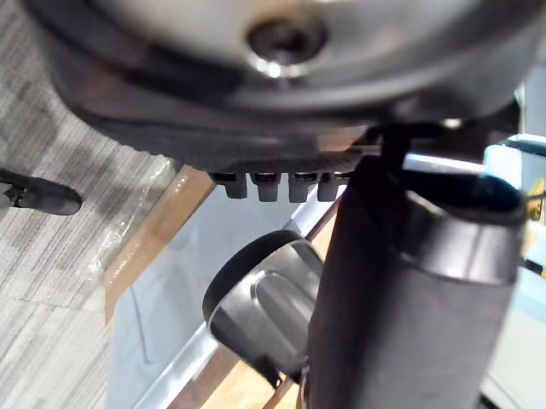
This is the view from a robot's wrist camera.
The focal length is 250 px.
<question>Work out how much farther the surface at <66, 256> lies from the camera than the surface at <293, 162> does. Tell me briefly.</question>
<answer>It's 605 mm farther away.</answer>
<question>Tell me which of the surface at <397, 290> and the surface at <43, 298> sits nearer to the lens. Tell me briefly.</question>
<answer>That's the surface at <397, 290>.</answer>
<question>How far does the camera sit from the surface at <146, 197>? Tell me briefly.</question>
<answer>It's about 715 mm away.</answer>
<question>Is the surface at <444, 119> less than 20 mm out from the lens? Answer yes or no.</question>
<answer>No.</answer>
<question>Distance between the surface at <293, 162> and the surface at <43, 298> please
Tell me briefly.</question>
<answer>Best guess: 934 mm.</answer>
<question>I'd like to know the distance between the surface at <397, 290> and the surface at <146, 197>. Tell me briefly.</question>
<answer>It comes to 785 mm.</answer>
<question>Depth estimate for the surface at <510, 203>, please. Tell me briefly.</question>
<answer>47 mm, roughly.</answer>
<question>What's the length of the vector from the surface at <66, 256> to the surface at <510, 203>? Tell me briefly.</question>
<answer>889 mm</answer>
